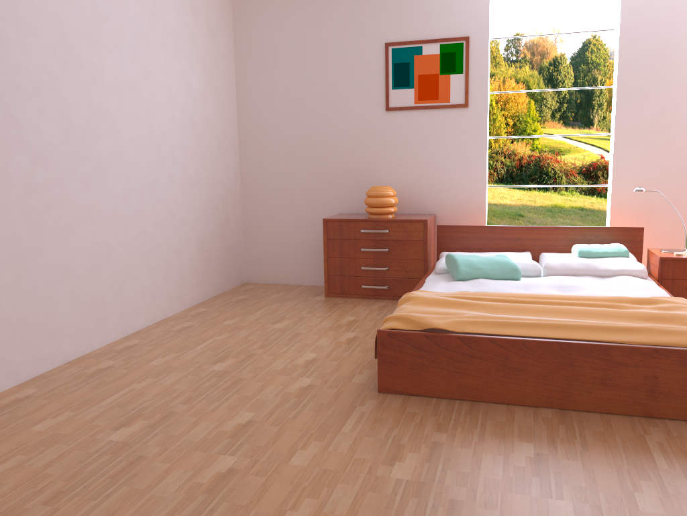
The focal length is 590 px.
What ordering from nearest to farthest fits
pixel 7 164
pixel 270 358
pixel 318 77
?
pixel 7 164, pixel 270 358, pixel 318 77

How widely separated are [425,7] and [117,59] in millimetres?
2302

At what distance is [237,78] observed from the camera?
504cm

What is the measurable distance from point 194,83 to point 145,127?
739 mm

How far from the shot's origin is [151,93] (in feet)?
12.9

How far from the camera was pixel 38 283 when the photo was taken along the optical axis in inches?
120

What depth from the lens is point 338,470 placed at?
2.05 metres

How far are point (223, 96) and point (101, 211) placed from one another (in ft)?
5.81

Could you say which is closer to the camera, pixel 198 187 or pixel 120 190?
pixel 120 190

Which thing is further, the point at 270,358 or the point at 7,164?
the point at 270,358

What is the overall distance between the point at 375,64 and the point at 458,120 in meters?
0.80

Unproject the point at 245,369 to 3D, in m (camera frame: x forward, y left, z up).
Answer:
(3.08, 0.51, -0.58)

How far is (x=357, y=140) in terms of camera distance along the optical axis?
4832 mm

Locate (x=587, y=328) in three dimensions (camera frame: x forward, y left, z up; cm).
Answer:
(255, -104, -30)

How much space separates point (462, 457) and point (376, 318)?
1.93m

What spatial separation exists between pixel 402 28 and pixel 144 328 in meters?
2.92

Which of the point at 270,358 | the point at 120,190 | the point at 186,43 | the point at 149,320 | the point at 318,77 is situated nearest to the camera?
the point at 270,358

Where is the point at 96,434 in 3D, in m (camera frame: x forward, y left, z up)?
(2.37, 0.98, -0.70)

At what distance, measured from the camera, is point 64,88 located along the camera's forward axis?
317 cm

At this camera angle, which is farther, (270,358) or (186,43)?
(186,43)

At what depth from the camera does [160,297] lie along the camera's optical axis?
407cm

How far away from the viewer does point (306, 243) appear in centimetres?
510

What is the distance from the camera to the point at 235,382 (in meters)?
2.90
